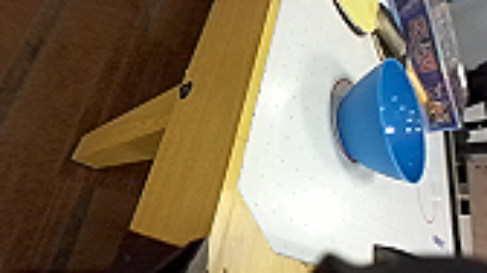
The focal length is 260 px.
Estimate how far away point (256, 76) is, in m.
0.230
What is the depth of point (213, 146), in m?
0.222
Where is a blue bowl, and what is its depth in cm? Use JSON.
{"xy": [378, 120], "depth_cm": 28.8}
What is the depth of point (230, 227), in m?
0.188
